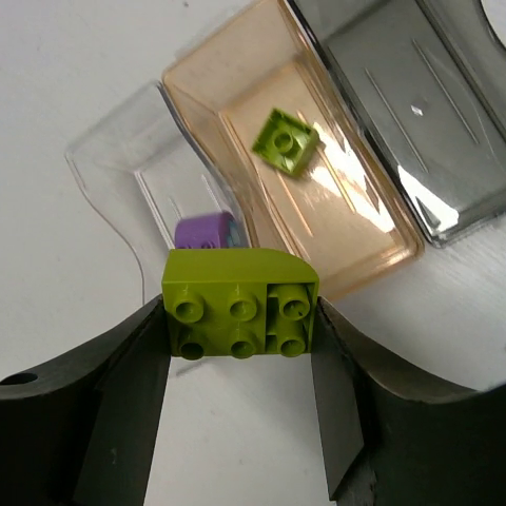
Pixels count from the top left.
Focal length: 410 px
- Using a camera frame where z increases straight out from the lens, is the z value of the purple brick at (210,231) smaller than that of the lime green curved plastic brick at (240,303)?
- no
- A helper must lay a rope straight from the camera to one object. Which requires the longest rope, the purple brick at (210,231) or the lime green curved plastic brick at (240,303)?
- the purple brick
